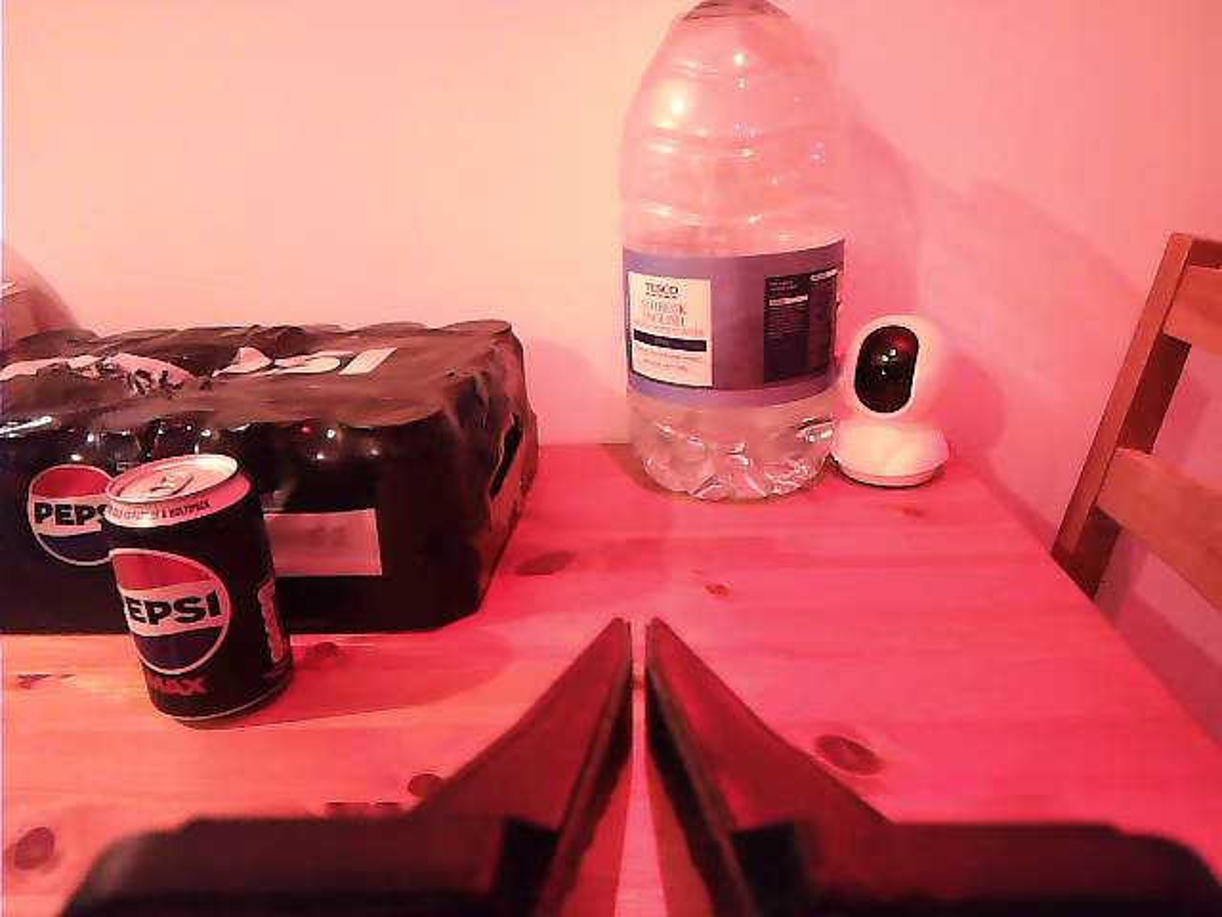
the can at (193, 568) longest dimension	12.1 cm.
